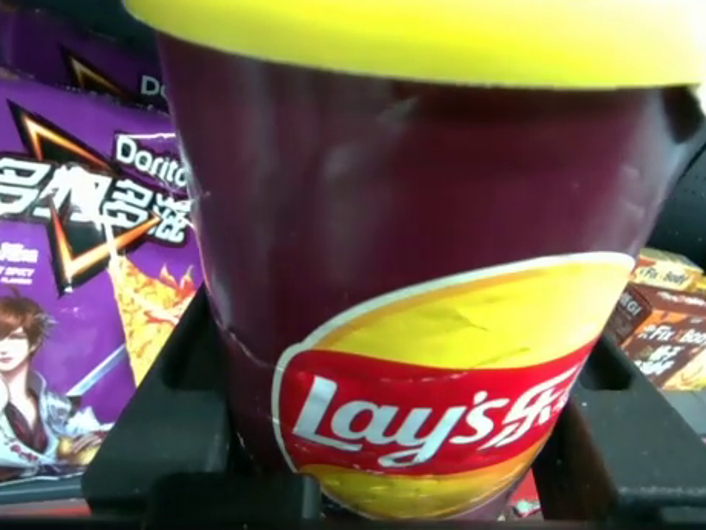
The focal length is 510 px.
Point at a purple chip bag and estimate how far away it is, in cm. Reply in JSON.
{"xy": [65, 276], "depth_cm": 25.5}
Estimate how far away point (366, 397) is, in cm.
6.4
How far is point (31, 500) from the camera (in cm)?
27.1
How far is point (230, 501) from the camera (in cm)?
6.6
